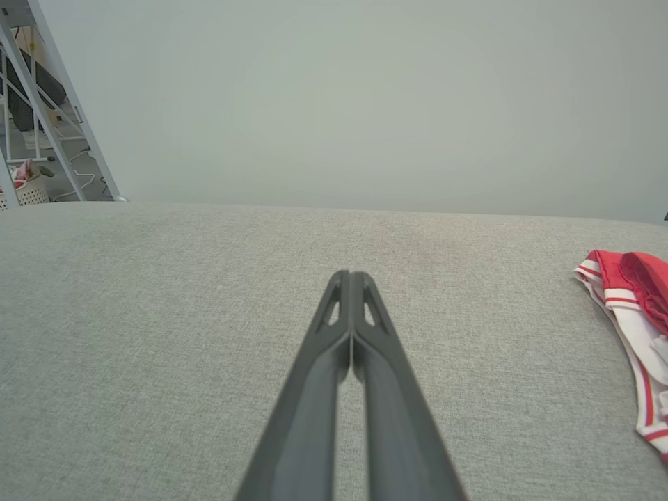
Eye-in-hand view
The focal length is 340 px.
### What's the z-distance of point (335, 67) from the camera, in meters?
0.556 meters.

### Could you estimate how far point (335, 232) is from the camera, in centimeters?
40.5 centimeters.

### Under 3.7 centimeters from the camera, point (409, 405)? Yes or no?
No.

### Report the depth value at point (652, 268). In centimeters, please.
23.9 centimeters.

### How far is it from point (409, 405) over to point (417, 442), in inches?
0.3 inches.

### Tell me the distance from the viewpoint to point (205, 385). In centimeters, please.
23.9 centimeters.

